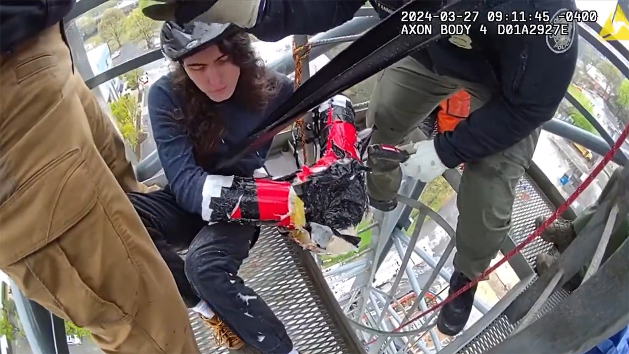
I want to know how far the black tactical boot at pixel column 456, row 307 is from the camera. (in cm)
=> The camera is separated from the black tactical boot at pixel column 456, row 307 by 352 cm.
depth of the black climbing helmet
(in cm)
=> From where the picture was taken, the black climbing helmet is about 262 cm away.
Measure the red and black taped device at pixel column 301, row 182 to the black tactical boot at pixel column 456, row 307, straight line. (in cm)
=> A string stretched from the red and black taped device at pixel column 301, row 182 to the black tactical boot at pixel column 456, row 307 would measure 112 cm.
